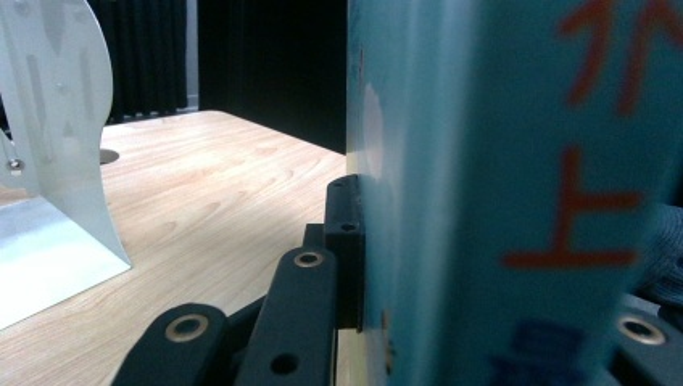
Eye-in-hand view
From the viewpoint of this photo, pixel (x=168, y=216) is 30.9 cm away.
The segment joining pixel (x=189, y=31) and pixel (x=0, y=251) has a length of 238.5 cm.
The depth of pixel (x=87, y=161) is 23.5 cm.
From pixel (x=157, y=168) to pixel (x=33, y=364) it is 24.2 cm.
A straight line from pixel (x=168, y=216) to pixel (x=74, y=365) would be 14.8 cm long.
From the camera's viewpoint, the farther of pixel (x=0, y=251) and pixel (x=74, y=365) is pixel (x=0, y=251).
Seen from the camera, pixel (x=189, y=31) lies at a depth of 223.0 cm.
Depth-wise, of pixel (x=157, y=168) and pixel (x=33, y=364), the nearer is pixel (x=33, y=364).
